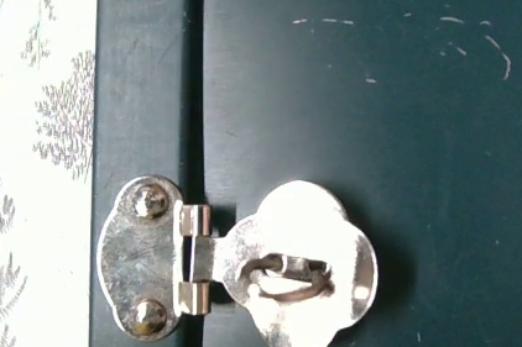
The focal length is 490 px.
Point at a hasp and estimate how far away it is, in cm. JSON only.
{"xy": [226, 268], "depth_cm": 6.6}
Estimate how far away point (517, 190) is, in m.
0.065
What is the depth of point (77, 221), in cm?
21.8
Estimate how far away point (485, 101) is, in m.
0.066
